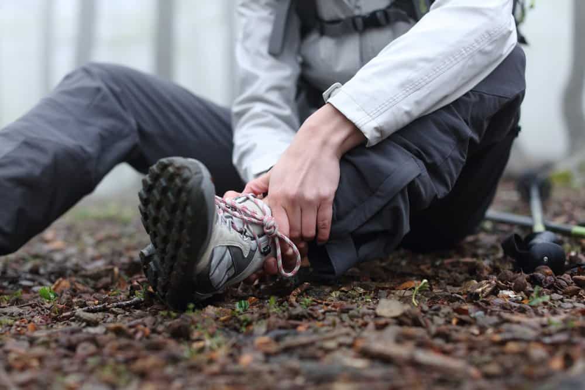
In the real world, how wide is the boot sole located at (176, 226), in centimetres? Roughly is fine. 9
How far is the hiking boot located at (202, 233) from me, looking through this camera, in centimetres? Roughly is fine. 116
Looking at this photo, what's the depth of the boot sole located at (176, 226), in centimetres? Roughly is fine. 117
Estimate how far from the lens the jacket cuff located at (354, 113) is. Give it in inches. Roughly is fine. 50
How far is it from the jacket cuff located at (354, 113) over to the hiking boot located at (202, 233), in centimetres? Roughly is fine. 29
